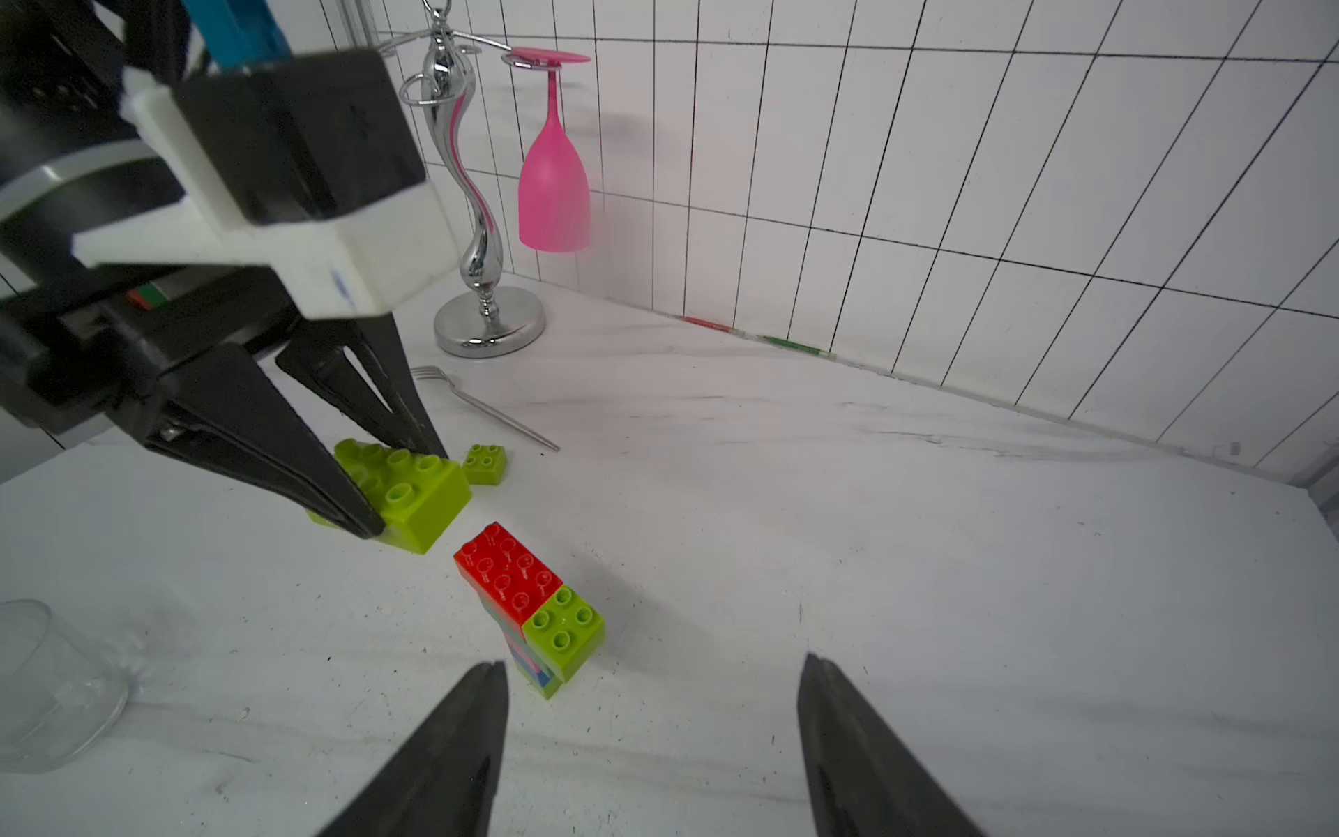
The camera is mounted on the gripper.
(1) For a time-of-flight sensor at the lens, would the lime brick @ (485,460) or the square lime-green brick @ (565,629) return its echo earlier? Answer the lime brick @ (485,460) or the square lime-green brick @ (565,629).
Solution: the square lime-green brick
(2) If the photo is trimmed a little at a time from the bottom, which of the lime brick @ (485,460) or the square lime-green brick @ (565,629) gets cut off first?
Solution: the square lime-green brick
